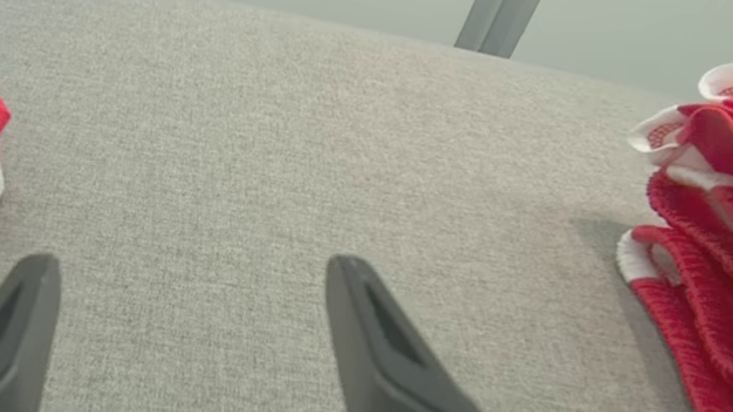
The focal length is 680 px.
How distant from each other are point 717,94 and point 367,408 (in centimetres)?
23.8

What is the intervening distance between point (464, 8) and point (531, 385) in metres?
0.639

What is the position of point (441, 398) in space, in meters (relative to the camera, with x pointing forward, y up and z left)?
(0.082, -0.022, -0.008)

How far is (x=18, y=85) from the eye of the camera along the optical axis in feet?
0.899

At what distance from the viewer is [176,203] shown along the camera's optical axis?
24.4 cm

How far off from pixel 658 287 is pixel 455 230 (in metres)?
0.078

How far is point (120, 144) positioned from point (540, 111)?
0.249 metres

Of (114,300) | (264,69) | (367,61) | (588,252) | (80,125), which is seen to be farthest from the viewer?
(367,61)

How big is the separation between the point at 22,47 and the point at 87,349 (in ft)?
0.622

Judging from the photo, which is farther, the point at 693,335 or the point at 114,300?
the point at 693,335

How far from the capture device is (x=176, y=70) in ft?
1.069

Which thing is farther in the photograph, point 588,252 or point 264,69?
point 264,69

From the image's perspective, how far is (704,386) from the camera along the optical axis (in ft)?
0.837

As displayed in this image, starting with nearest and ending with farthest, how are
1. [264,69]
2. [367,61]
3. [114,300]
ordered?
[114,300] < [264,69] < [367,61]

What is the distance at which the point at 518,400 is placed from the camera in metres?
0.230

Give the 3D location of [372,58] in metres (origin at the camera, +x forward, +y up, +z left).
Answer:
(0.416, 0.087, -0.002)

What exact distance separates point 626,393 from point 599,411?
1.6cm

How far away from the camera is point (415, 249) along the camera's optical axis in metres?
0.270

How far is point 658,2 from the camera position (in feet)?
2.809

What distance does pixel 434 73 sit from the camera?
0.424m

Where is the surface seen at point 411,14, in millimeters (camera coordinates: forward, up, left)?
(800, 213, -45)

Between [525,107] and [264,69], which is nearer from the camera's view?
[264,69]

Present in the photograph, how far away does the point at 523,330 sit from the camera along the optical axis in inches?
10.09
